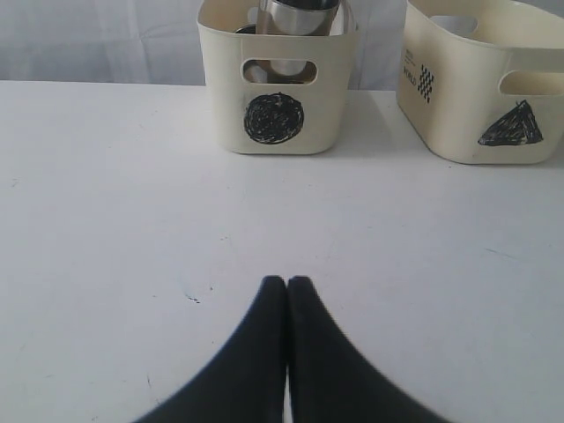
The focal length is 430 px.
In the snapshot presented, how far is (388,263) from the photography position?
0.373 metres

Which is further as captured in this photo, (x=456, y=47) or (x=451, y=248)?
(x=456, y=47)

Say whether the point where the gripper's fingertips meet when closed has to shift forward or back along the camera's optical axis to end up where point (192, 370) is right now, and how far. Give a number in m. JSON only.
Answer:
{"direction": "forward", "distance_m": 0.162}

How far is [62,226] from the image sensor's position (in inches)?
15.64

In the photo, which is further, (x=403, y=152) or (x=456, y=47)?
(x=403, y=152)

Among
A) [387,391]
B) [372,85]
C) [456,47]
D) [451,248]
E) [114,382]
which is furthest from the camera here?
[372,85]

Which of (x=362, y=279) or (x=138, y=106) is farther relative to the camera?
(x=138, y=106)

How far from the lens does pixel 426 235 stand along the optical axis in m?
0.406

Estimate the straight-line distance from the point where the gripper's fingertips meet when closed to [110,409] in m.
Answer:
0.198

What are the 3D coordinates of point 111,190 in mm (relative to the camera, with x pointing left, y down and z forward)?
(174, -1, 448)

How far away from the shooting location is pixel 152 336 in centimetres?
30.2

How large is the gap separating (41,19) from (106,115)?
259 millimetres

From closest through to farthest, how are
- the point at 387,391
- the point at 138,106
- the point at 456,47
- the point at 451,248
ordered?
1. the point at 387,391
2. the point at 451,248
3. the point at 456,47
4. the point at 138,106

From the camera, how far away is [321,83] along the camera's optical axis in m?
0.457

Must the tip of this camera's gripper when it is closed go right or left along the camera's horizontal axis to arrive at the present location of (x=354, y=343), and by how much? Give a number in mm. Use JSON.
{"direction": "right", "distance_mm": 50}

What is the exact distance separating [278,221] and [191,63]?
1.471 ft

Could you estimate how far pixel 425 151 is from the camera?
1.770ft

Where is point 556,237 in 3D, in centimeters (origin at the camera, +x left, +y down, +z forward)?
(-26.1, 4.3, 41.4)

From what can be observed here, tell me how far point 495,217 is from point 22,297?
1.392ft

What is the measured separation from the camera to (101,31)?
0.722 meters

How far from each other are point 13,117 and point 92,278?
1.158ft

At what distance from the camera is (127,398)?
26.5 cm

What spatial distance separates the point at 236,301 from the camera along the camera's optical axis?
1.080ft

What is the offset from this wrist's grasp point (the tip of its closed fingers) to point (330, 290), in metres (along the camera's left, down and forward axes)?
(-0.038, 0.046, 0.223)

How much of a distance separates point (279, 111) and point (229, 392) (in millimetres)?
425

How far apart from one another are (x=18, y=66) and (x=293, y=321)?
0.836 meters

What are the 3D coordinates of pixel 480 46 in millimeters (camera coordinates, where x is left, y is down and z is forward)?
(-195, -142, 427)
